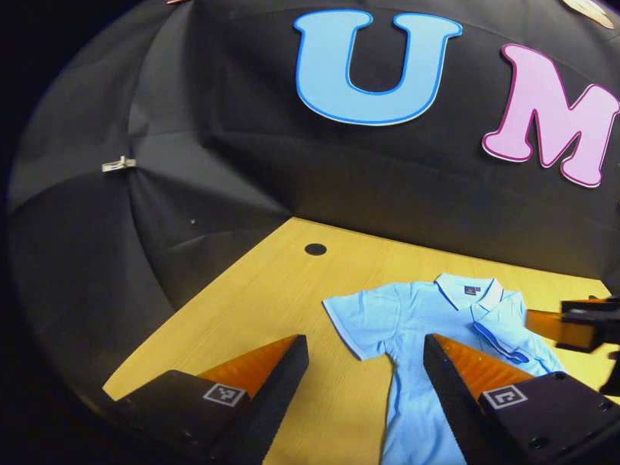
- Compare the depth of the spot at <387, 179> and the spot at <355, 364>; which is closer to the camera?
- the spot at <355, 364>
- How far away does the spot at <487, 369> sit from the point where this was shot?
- roughly 8.0 cm
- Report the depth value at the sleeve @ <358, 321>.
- roughly 37.6 cm
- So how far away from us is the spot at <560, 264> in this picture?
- roughly 41.2 cm
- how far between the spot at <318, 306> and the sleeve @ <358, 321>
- roughly 7.5 cm
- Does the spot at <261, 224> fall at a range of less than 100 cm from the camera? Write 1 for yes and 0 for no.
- 1
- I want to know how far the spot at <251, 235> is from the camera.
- roughly 70.5 cm
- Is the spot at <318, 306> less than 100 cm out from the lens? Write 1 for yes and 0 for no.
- 1
